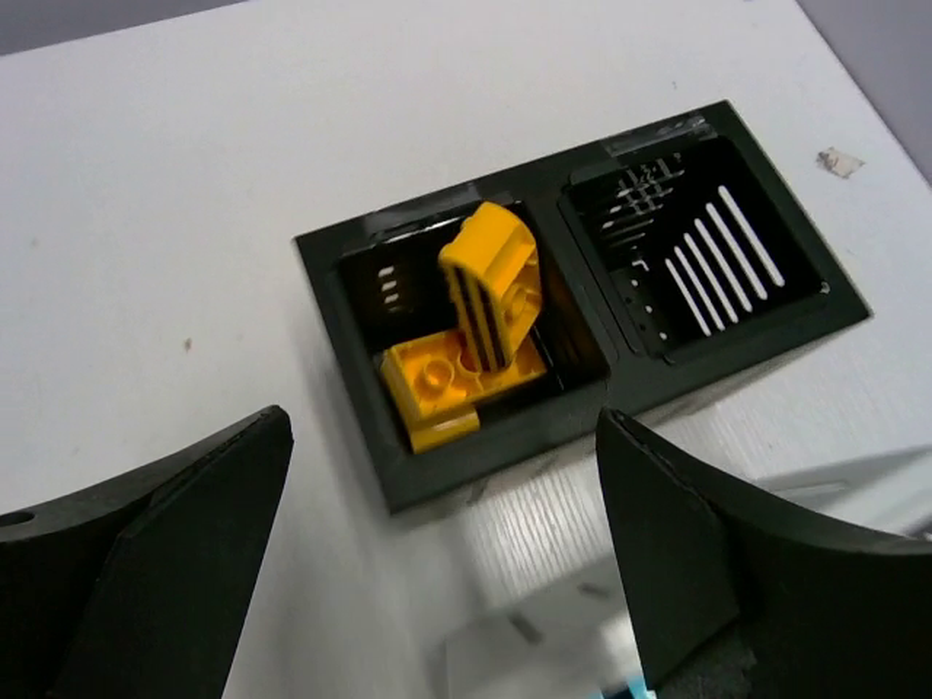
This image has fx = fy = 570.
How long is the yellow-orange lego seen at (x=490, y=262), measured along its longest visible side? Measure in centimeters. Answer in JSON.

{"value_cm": 5.5}

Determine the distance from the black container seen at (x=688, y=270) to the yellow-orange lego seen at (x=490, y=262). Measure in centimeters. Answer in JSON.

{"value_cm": 14.2}

